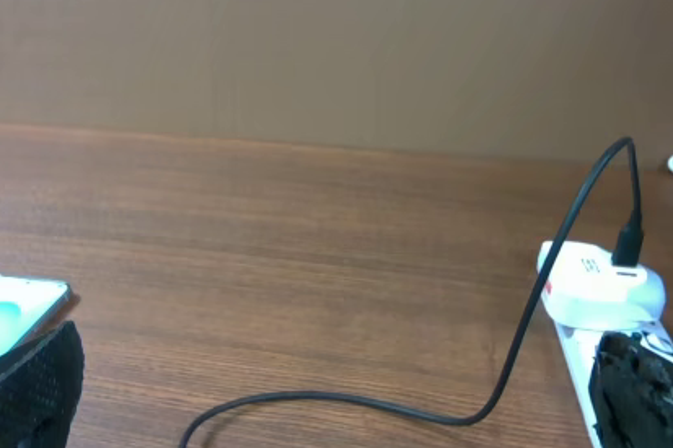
Question: How far off are the gripper fingertips from the phone? No need to be exact. Tell me briefly.
Answer: Straight-line range from the fingertips to the phone: 359 millimetres.

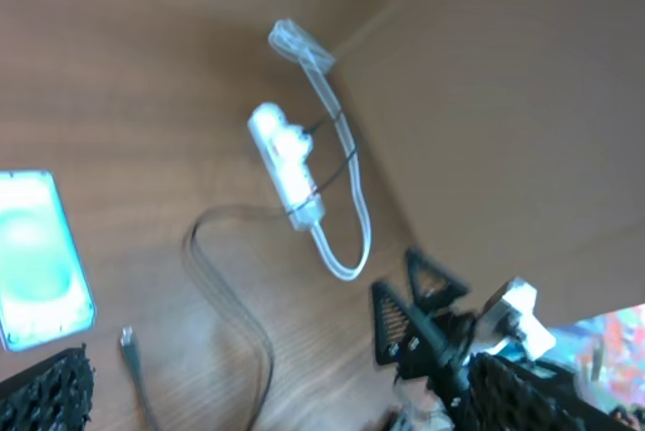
Question: How far off are the gripper fingertips from the phone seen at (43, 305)? No need to be exact. Tell me briefly.
Answer: Straight-line range from the fingertips to the phone: 319 millimetres.

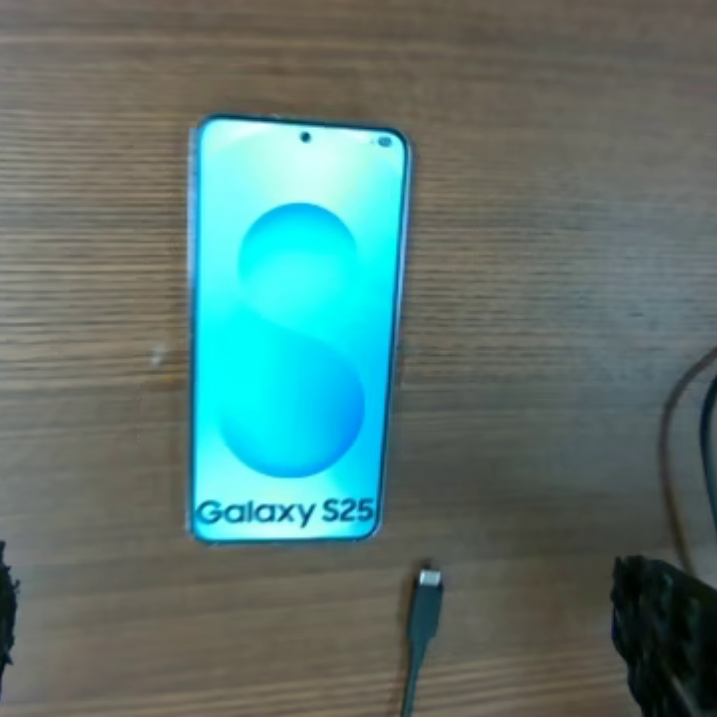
Question: How far off are the gripper fingertips from the phone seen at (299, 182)? No need to be exact. Tell me briefly.
Answer: Straight-line range from the fingertips to the phone: 146 millimetres.

